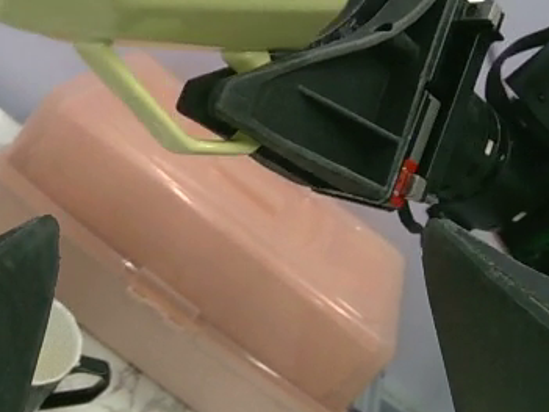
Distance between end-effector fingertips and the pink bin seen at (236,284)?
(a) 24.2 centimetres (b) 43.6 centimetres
b
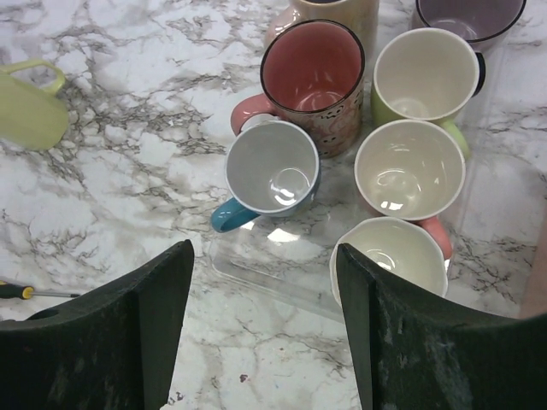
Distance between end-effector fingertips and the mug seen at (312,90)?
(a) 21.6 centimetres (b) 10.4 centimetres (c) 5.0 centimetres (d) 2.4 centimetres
a
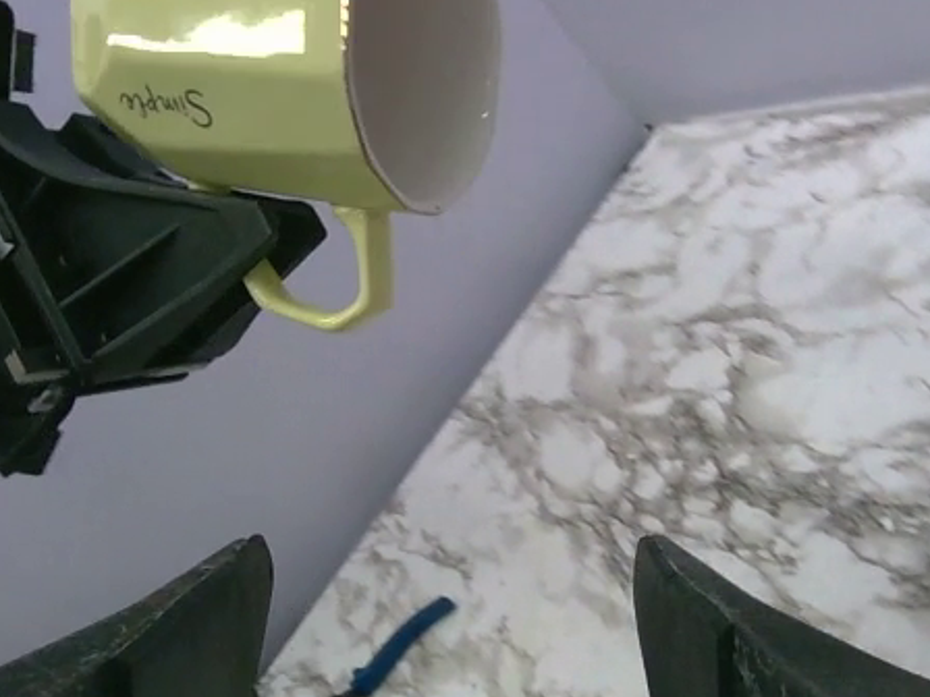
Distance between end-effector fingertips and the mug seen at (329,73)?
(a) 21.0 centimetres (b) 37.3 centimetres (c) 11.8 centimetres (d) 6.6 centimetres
c
